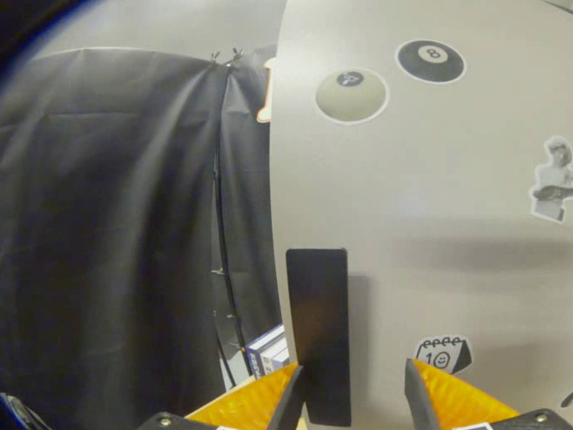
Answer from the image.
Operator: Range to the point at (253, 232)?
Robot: 81.5 cm
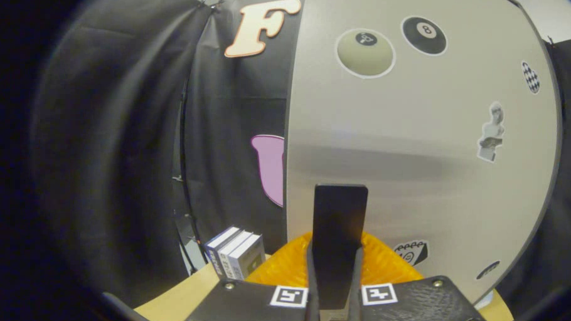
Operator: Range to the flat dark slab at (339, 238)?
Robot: 10.8 cm
